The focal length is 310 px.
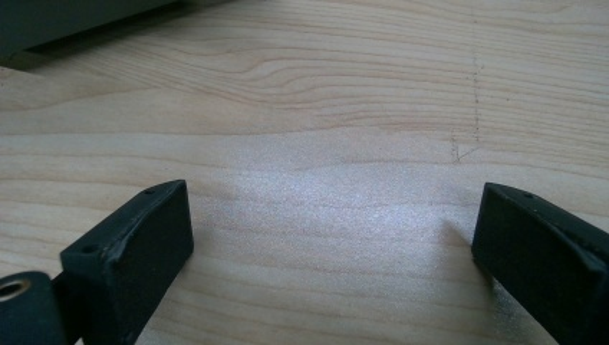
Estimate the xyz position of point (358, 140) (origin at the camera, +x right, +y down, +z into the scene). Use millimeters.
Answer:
(24, -14, 136)

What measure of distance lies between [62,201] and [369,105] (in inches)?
5.41

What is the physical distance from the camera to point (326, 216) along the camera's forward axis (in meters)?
0.123

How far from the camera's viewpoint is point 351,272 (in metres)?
0.114

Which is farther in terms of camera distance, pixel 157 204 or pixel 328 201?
pixel 328 201

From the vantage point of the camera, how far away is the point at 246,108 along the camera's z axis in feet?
0.474

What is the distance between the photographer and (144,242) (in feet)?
0.223

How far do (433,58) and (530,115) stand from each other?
5.1cm

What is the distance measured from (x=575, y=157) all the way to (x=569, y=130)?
0.52 inches

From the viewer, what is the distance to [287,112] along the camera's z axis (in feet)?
0.468

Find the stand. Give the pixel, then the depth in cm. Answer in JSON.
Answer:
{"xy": [65, 22], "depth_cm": 14.6}

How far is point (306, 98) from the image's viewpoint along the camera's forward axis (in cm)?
14.6

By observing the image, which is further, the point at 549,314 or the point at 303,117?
the point at 303,117

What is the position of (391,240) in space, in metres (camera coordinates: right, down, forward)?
(0.033, 0.026, 0.118)

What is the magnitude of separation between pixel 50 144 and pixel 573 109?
23.5cm

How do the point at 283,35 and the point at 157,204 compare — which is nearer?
the point at 157,204

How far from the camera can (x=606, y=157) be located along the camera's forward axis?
0.420 feet

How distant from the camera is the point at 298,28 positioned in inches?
6.45
